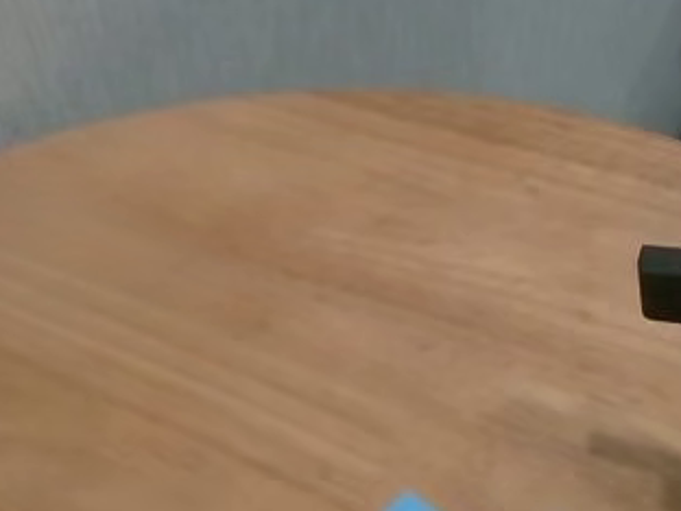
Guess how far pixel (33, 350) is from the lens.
323 millimetres

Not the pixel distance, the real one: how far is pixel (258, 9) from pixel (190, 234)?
206 millimetres

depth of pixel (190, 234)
365 millimetres

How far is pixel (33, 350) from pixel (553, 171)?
229 millimetres

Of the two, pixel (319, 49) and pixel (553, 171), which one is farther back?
Pixel (319, 49)

